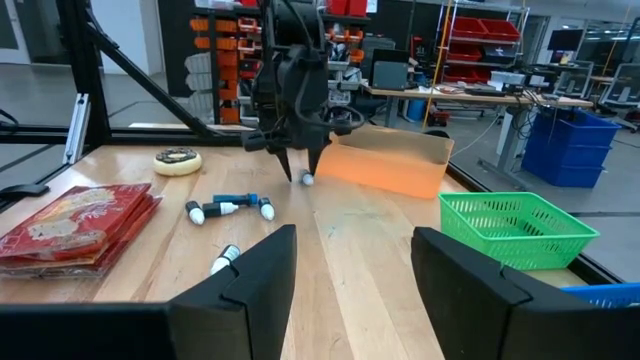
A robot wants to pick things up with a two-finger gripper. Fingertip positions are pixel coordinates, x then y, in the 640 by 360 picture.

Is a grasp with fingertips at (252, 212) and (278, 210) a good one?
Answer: Yes

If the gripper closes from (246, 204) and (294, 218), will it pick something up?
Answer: No

